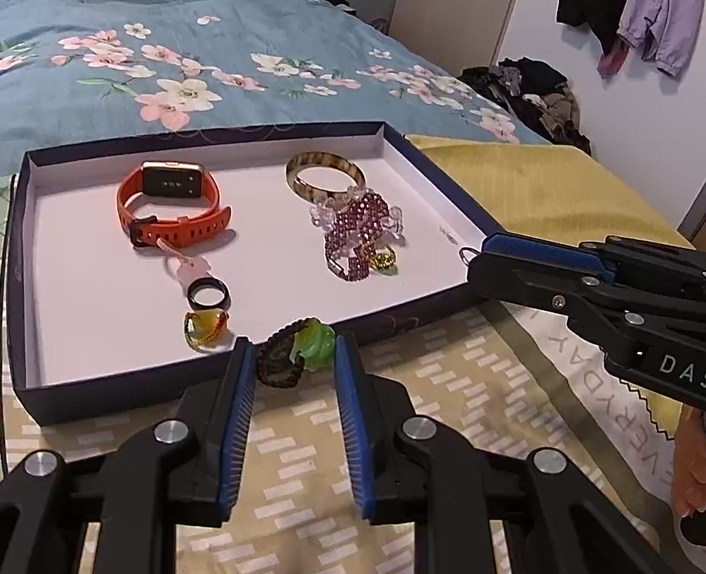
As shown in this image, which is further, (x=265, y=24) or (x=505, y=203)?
(x=265, y=24)

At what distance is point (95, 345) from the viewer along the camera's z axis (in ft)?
0.60

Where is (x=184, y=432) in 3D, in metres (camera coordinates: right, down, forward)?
(-0.032, 0.029, 0.078)

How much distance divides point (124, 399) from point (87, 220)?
0.14 metres

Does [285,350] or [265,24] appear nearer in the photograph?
[285,350]

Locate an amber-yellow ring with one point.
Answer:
(206, 329)

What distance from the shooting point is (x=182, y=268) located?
0.22 meters

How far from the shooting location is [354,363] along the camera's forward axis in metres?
0.11

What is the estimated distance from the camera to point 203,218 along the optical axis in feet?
0.78

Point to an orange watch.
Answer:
(171, 206)

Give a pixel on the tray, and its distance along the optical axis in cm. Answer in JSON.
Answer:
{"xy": [34, 276], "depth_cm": 19.5}

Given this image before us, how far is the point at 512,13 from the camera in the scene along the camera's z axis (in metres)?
1.68

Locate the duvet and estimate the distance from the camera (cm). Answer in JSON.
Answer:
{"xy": [117, 15], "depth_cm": 70.4}

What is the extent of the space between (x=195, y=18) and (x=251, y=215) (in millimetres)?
978

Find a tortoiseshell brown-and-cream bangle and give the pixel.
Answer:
(324,177)

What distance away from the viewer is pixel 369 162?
1.219 feet

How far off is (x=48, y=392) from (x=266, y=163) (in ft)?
0.80

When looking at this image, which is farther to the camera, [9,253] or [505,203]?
[505,203]

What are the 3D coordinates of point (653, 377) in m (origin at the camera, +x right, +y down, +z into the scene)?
(0.095, 0.031, 0.110)

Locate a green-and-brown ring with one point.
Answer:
(298, 348)

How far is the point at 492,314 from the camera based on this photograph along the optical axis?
0.28 m

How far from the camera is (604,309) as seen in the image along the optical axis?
0.431 feet
